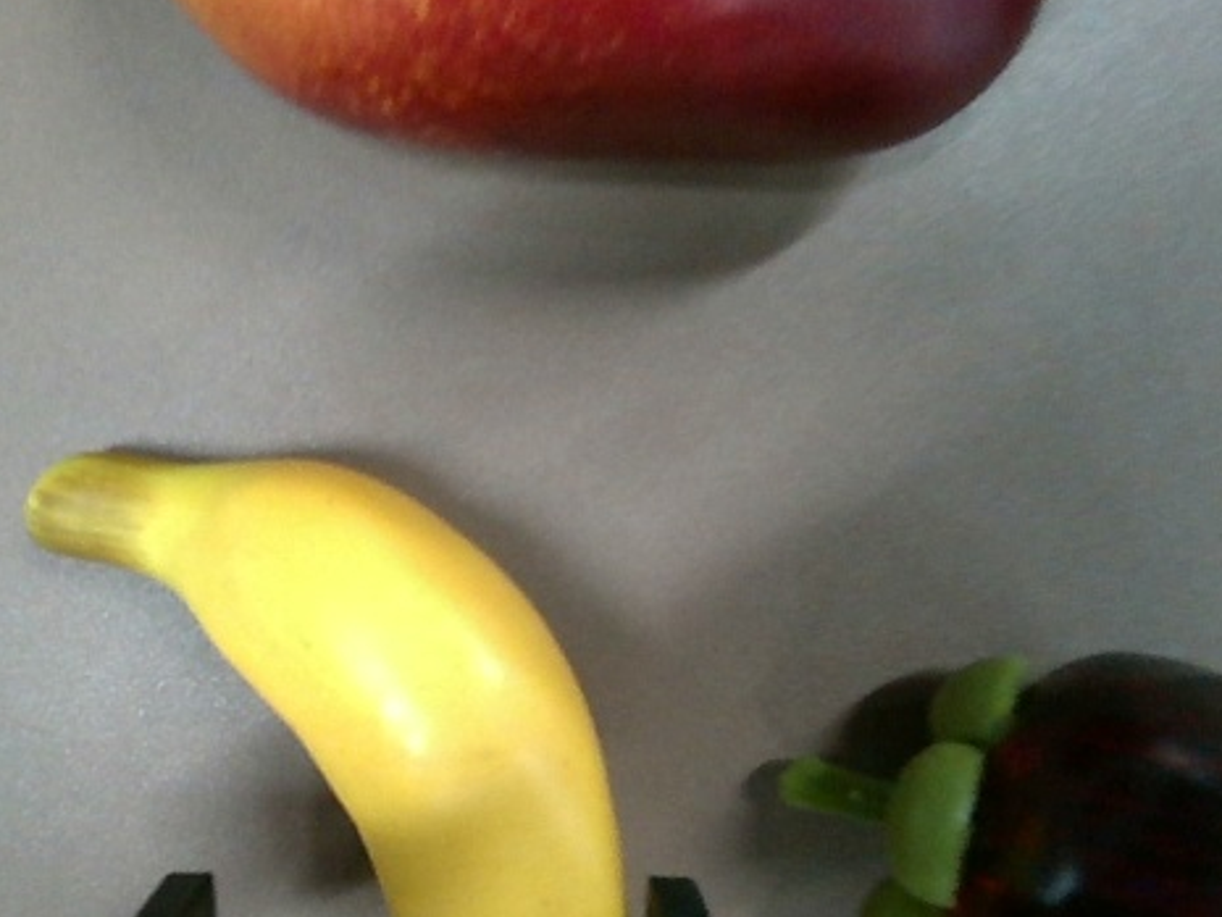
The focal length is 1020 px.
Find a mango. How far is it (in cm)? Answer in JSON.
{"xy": [589, 19], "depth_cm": 11.3}
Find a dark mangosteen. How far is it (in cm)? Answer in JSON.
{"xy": [1141, 889], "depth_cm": 12.0}
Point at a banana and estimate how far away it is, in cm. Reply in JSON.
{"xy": [434, 771], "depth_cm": 13.9}
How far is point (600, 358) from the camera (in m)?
0.17
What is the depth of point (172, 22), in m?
0.16
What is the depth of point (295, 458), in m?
0.17
